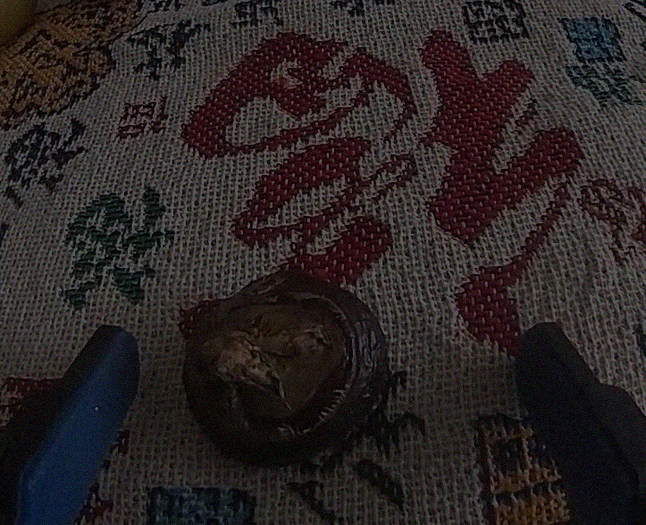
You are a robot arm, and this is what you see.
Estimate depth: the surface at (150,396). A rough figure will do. Roughly 13 centimeters
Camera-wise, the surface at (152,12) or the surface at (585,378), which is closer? The surface at (585,378)
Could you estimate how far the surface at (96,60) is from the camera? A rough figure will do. Roughly 20 centimeters
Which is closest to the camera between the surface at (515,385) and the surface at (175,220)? The surface at (515,385)
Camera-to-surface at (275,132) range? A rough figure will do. Roughly 17 centimeters
